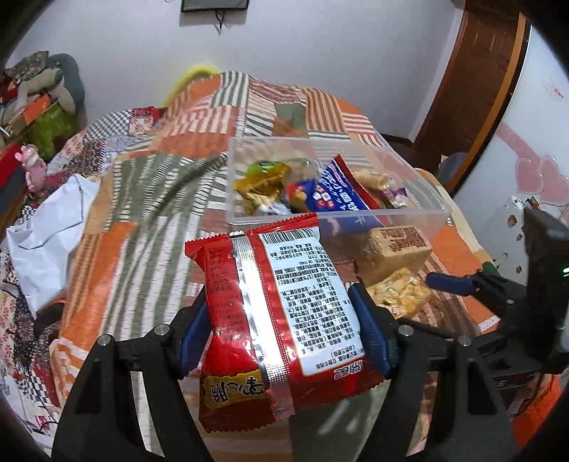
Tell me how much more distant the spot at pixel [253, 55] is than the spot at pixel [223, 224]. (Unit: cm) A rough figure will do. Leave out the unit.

84

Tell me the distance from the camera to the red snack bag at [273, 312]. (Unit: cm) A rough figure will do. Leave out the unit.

9

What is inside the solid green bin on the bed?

The bin is actually clear rather than green, and it holds several colourful snack packets.

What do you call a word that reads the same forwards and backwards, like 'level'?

It's called a palindrome.

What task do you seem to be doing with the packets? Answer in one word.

Sorting

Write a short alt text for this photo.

Black gripper fingers hold a red packet in front of a clear bin of snacks on a striped bed cover.

